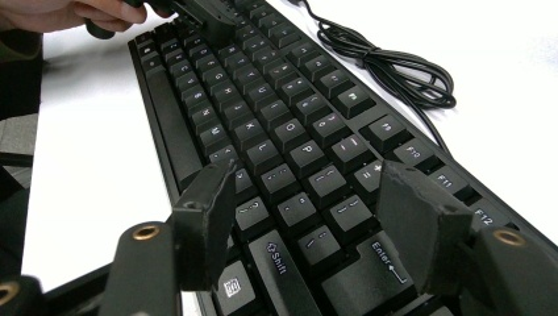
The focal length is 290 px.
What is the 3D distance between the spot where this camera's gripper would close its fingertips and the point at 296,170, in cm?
3.2

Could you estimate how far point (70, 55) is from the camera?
0.977 feet

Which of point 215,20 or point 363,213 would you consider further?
point 215,20

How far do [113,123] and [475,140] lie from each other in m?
0.24

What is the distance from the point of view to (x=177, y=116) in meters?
0.18

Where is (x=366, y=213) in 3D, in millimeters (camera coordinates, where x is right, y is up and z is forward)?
(37, -24, 121)

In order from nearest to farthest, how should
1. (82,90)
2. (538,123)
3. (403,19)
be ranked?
(538,123) < (403,19) < (82,90)

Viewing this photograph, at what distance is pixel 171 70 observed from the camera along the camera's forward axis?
21.8 cm

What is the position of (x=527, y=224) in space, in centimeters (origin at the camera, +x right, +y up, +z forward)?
(9.4, -2.5, 10.8)

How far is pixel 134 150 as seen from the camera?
0.643ft

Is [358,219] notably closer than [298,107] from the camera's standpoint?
Yes

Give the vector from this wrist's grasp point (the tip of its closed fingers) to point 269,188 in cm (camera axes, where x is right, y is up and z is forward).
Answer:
(-1.3, -0.8, 2.5)

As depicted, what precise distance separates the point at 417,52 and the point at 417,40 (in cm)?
1.5

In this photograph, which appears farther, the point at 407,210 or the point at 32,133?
the point at 32,133

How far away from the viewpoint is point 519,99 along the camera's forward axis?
0.16m

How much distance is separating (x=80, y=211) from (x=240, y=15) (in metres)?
0.19

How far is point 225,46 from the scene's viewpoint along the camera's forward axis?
0.22 meters

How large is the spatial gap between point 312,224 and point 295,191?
0.02 meters

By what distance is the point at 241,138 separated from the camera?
6.31 inches

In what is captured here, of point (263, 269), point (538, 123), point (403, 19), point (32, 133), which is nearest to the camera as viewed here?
point (263, 269)

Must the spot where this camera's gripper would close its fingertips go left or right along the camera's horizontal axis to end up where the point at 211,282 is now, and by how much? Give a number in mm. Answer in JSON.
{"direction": "left", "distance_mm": 25}

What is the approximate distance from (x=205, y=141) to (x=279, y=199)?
0.06 meters

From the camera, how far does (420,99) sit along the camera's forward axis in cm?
17.1

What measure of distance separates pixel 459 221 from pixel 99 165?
8.22 inches

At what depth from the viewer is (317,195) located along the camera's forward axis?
0.13 m

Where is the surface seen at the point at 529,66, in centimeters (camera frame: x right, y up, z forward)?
(15.6, 5.7, 17.7)

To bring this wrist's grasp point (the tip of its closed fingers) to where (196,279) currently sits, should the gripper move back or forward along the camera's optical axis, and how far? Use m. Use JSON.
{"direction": "back", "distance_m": 0.045}
